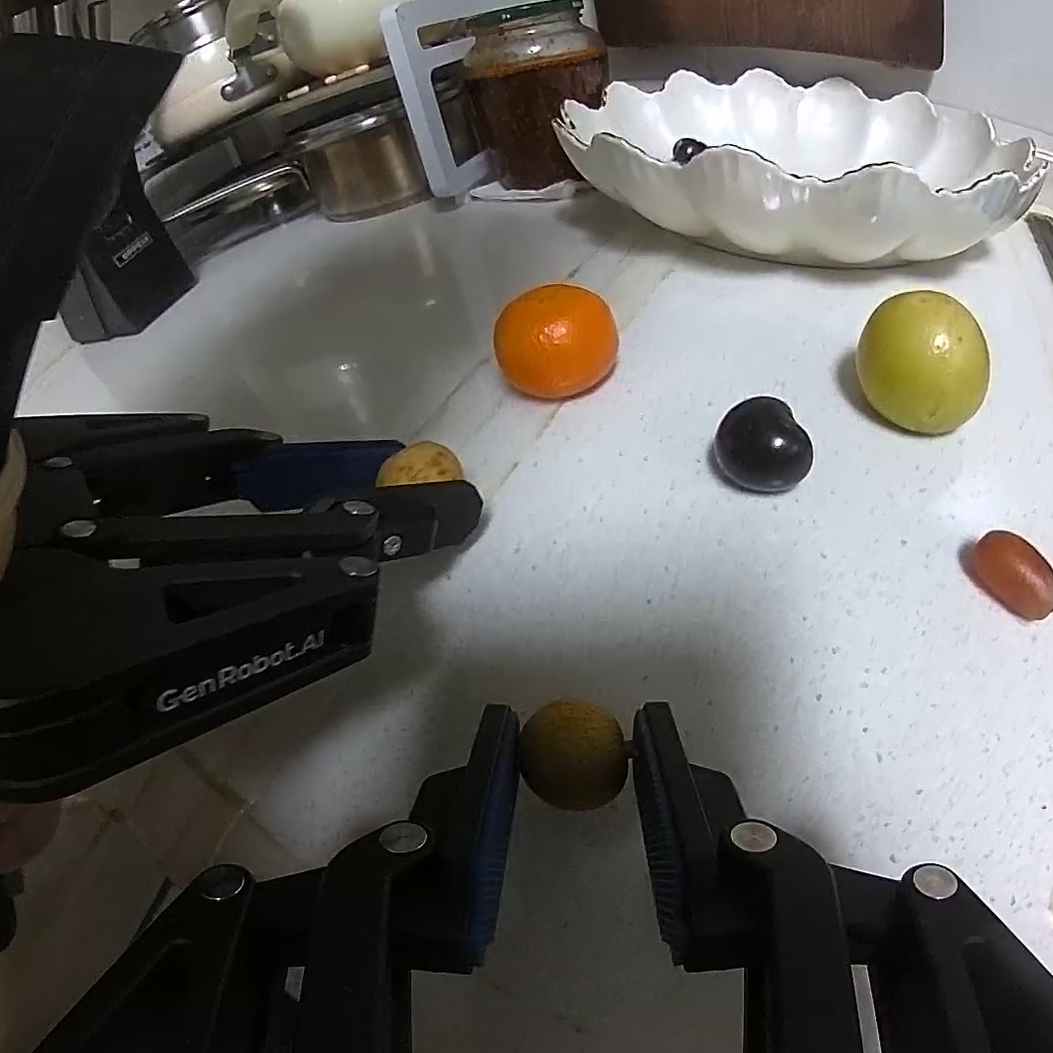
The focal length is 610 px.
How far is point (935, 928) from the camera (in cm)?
5.3
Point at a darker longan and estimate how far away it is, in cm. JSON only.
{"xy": [572, 753], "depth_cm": 10.8}
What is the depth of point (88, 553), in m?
0.081
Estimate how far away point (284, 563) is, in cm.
9.8
